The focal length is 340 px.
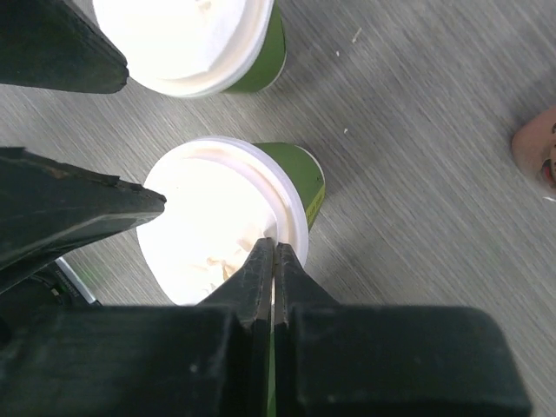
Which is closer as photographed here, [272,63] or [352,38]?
[272,63]

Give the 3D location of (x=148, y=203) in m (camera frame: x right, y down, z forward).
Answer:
(-0.037, -0.001, 0.095)

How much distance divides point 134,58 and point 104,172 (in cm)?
17.7

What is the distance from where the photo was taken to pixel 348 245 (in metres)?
0.273

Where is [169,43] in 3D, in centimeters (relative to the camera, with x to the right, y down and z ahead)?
(-5.0, -7.5, 15.3)

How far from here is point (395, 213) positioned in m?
0.261

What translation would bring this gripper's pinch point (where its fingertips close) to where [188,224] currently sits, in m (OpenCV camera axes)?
(-0.040, -0.010, 0.011)

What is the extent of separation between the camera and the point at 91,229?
0.085 metres

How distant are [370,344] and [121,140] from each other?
1.023 ft

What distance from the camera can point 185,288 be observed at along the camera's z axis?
0.171 meters

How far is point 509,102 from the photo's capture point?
230 millimetres

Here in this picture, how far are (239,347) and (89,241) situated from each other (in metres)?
0.069

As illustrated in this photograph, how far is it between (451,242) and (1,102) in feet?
1.358

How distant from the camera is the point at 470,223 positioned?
0.823 feet

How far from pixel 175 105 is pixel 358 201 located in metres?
0.168

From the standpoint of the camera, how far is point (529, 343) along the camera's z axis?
259mm

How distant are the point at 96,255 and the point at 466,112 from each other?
1.115 ft

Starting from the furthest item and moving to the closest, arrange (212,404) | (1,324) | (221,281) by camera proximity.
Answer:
(1,324) > (221,281) > (212,404)

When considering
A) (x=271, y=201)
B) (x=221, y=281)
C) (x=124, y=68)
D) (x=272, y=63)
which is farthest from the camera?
(x=272, y=63)

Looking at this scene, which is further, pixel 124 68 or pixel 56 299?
pixel 56 299

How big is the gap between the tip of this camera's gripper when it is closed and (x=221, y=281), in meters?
0.032

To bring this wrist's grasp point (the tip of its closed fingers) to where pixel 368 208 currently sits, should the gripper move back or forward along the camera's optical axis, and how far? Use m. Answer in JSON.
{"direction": "forward", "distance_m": 0.115}

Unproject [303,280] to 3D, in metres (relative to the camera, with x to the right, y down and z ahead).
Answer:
(0.007, 0.020, 0.096)

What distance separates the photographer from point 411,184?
254 mm

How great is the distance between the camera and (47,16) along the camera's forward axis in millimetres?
81

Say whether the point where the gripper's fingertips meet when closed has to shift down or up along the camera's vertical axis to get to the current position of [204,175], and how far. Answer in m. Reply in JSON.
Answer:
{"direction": "up", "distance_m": 0.032}
